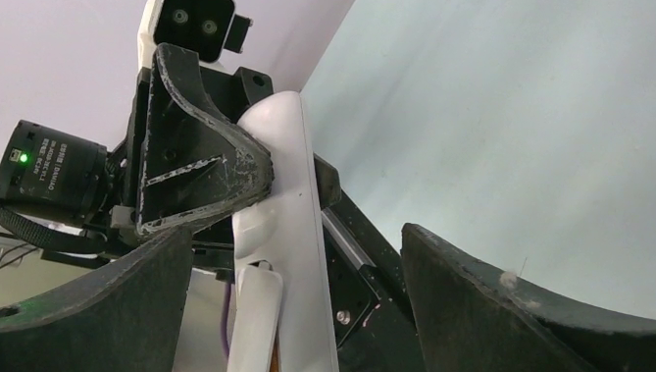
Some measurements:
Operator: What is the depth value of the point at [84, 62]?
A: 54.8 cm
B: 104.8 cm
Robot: A: 54.8 cm
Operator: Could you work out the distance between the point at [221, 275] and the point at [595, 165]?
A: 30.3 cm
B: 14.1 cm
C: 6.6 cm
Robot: A: 30.3 cm
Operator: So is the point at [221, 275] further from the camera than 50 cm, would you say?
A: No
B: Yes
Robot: A: No
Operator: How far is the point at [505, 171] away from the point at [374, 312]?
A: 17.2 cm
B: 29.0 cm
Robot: A: 17.2 cm
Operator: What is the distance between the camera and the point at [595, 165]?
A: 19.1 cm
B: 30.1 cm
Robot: B: 30.1 cm
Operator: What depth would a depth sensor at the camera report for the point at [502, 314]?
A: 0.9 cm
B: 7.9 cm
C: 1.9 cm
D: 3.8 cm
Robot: B: 7.9 cm
